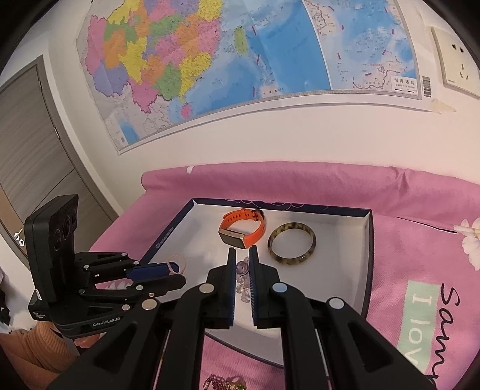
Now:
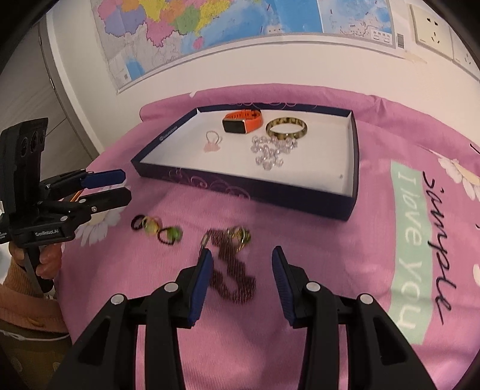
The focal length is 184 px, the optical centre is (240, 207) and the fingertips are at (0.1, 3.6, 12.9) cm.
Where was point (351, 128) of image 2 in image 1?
[368, 236]
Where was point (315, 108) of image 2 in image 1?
[326, 209]
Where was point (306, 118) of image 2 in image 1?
[315, 221]
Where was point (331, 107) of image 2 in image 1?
[345, 206]
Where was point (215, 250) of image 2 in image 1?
out of view
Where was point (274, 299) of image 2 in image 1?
out of view
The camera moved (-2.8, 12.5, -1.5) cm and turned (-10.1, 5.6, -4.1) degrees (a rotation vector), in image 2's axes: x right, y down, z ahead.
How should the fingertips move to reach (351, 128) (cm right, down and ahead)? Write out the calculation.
Match in image 1: (368, 236)
Lens distortion: too large to triangulate
Estimated depth ≈ 21.0 cm
Right of the camera ≈ 15.7 cm
Down from the camera ≈ -11.2 cm
Offset = (right, down, depth) − fingertips = (15.7, -11.2, 21.0) − (0.1, 3.6, 12.9) = (15.6, -14.8, 8.1) cm
Between the fingers? no
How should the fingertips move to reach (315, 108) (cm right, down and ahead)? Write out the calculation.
Match in image 1: (326, 209)
Lens distortion: too large to triangulate
Estimated depth ≈ 23.8 cm
Right of the camera ≈ 11.6 cm
Down from the camera ≈ -15.4 cm
Offset = (right, down, depth) − fingertips = (11.6, -15.4, 23.8) − (0.1, 3.6, 12.9) = (11.5, -19.0, 10.9) cm
Between the fingers? no
